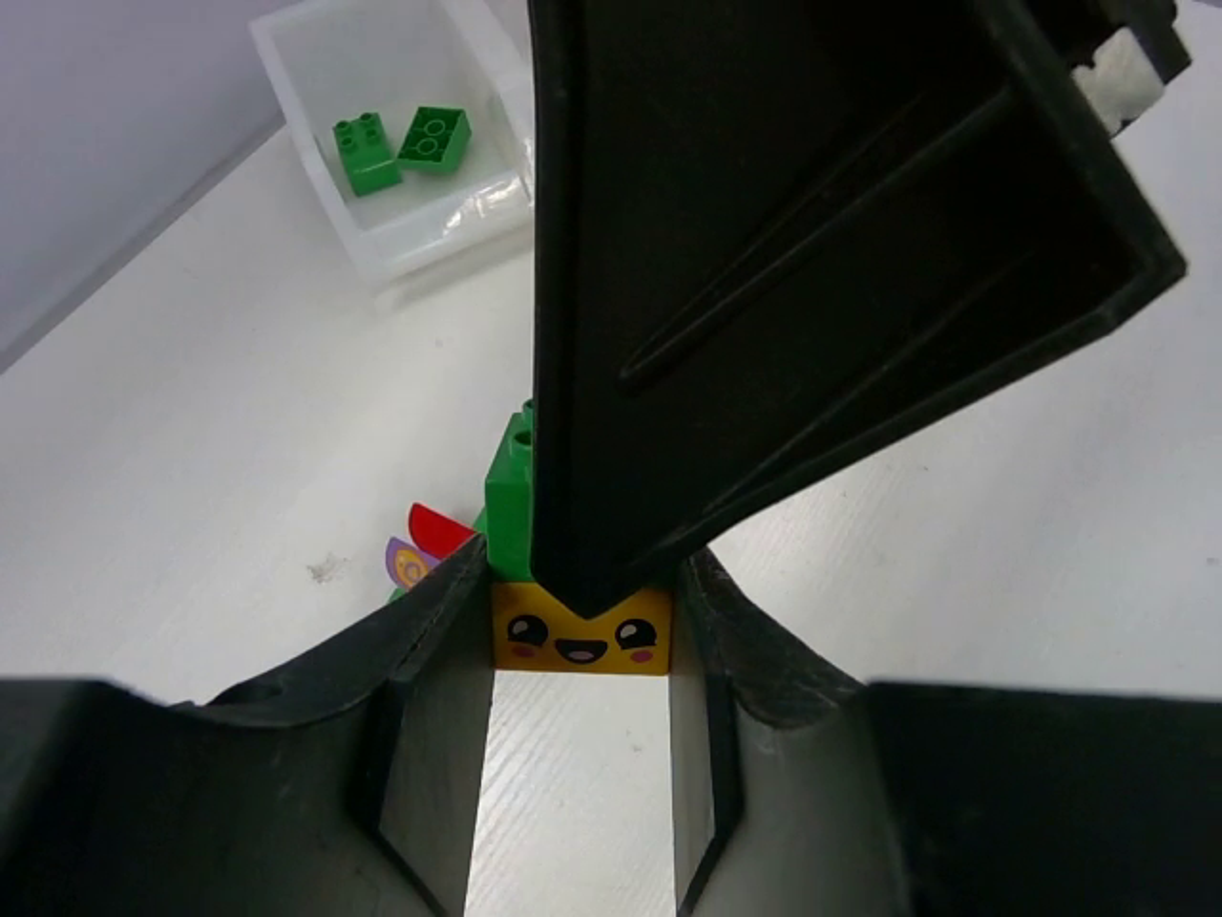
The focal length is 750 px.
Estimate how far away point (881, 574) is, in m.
0.349
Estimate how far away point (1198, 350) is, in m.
0.381
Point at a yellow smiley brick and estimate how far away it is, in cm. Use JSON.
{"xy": [541, 635], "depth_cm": 12.9}
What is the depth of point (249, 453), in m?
0.408
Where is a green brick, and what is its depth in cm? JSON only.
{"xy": [367, 157], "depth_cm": 46.3}
